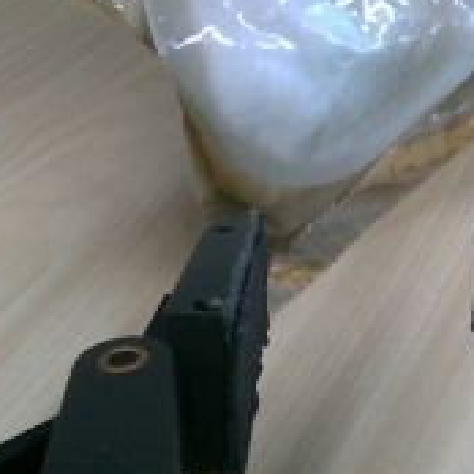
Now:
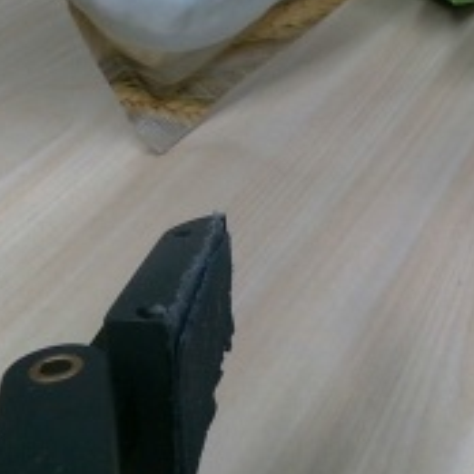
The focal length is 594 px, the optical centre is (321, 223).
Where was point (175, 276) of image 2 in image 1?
on the gripper
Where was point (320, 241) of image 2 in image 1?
[396, 448]
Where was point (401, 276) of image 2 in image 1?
out of view
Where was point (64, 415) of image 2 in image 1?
on the gripper
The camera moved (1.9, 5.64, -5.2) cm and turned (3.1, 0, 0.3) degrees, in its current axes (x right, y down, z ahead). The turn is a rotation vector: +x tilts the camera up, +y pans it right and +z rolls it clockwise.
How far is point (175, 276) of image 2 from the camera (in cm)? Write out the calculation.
Same point in image 1: it moves with the camera, so can't triangulate
Depth by eye ≈ 8.1 cm
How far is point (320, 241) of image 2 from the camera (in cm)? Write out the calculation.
Same point in image 1: (396, 448)
Lens distortion: small
With the camera's turn undone = (396, 448) rotated by (-3.1, 0, -0.3) degrees = (399, 485)
Disparity in y = 485 − 241 = 244 px
Pixels from centre = 485 − 223 = 262 px
Depth = (focal length × move down − pixels from centre × move ahead) ÷ disparity = (594 × 5.64 − 262 × (-5.2)) ÷ 244 = (3350.16 − (-1362.4)) ÷ 244 = 4712.56 ÷ 244 = 19.3 cm
